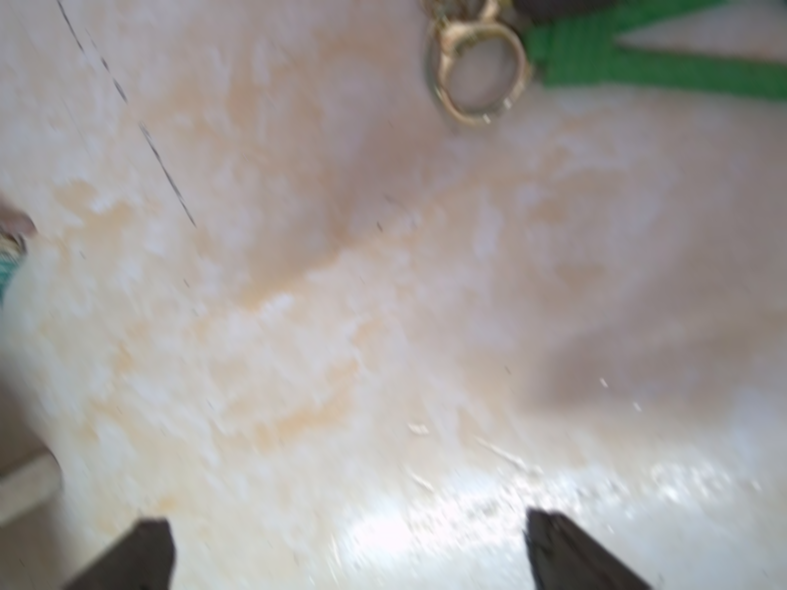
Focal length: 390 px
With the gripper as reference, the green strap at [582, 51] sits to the right.
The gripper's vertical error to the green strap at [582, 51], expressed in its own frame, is 10 cm up.
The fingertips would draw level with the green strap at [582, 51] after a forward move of 5 cm.
